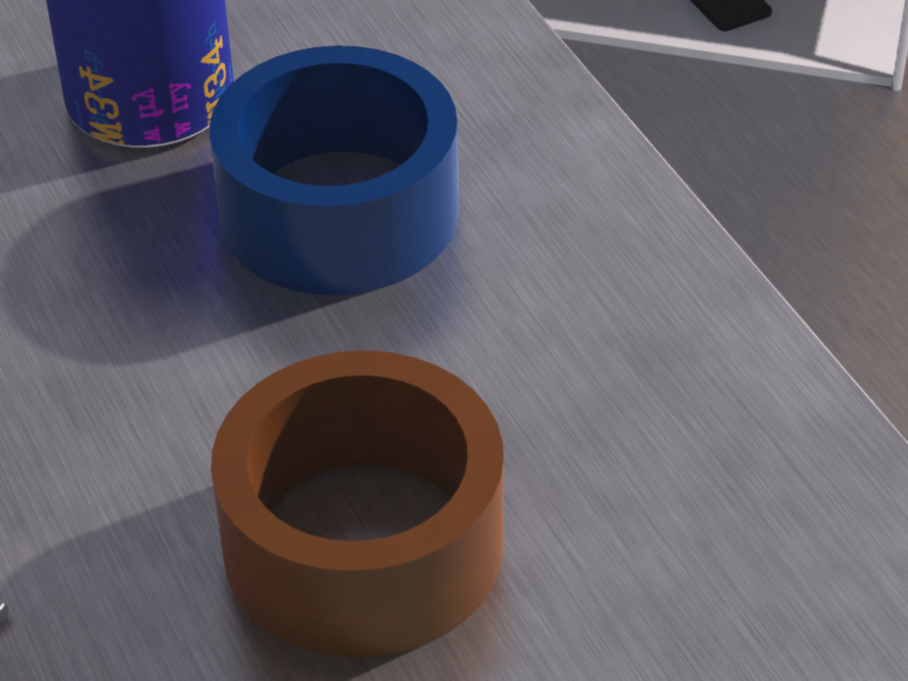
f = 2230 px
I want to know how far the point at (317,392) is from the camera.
796mm
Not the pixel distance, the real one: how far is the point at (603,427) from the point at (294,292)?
141mm
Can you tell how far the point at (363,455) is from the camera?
825mm
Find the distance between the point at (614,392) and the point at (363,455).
101mm
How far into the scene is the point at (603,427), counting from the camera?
840mm
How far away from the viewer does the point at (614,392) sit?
853mm
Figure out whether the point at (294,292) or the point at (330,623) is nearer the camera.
The point at (330,623)
